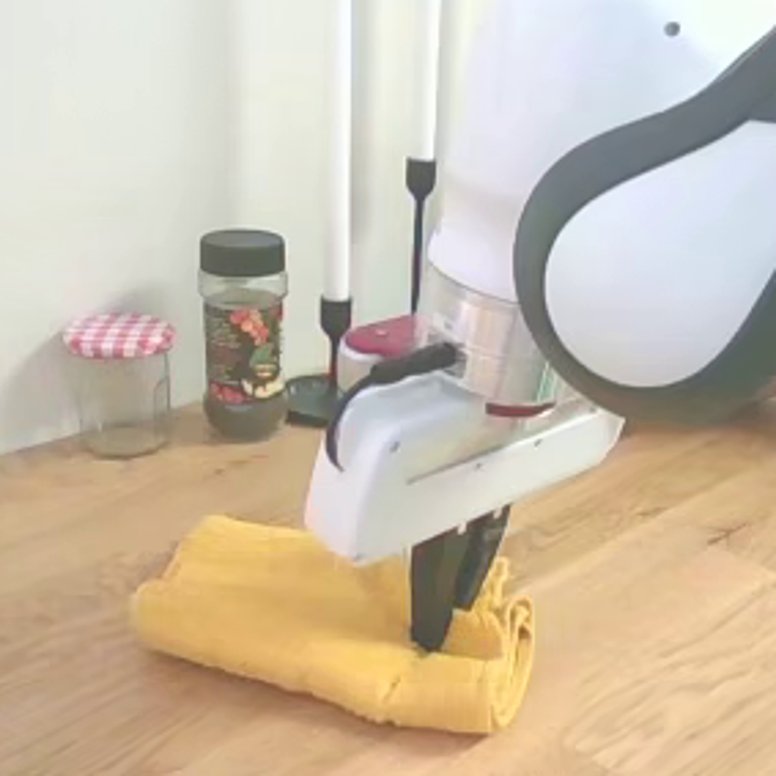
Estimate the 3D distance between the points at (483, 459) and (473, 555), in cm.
7.2
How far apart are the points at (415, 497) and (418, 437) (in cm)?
3.4
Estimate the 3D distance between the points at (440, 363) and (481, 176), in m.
0.083
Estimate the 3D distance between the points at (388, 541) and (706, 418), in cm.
17.7
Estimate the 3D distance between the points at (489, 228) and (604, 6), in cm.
9.5
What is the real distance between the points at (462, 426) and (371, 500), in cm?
5.7
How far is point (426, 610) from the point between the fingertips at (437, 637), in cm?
2.8
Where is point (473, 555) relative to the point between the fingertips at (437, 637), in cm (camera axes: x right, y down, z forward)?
1.7, -5.0, -3.8
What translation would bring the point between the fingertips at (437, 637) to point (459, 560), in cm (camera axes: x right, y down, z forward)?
1.0, -4.7, -4.6
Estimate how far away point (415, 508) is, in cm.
49.0
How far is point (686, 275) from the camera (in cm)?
32.1
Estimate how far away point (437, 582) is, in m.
0.562
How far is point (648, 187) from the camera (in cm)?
32.3
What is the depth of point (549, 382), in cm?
47.5
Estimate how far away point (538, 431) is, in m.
0.537
